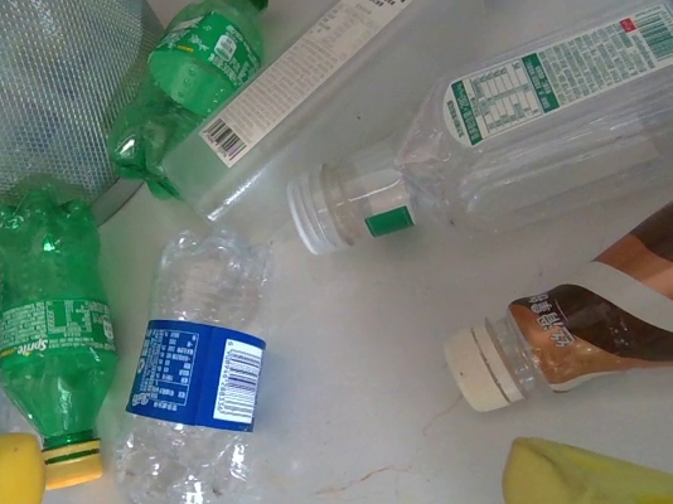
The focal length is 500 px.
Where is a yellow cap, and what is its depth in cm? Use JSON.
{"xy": [74, 464], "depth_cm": 24.9}
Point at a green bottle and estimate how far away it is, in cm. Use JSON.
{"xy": [52, 313], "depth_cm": 25.4}
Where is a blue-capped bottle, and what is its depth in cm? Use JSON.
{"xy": [182, 454], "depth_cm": 19.7}
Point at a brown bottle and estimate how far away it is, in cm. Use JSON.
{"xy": [604, 321], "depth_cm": 15.9}
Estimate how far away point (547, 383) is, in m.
0.172
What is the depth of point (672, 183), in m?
0.201
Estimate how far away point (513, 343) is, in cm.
17.4
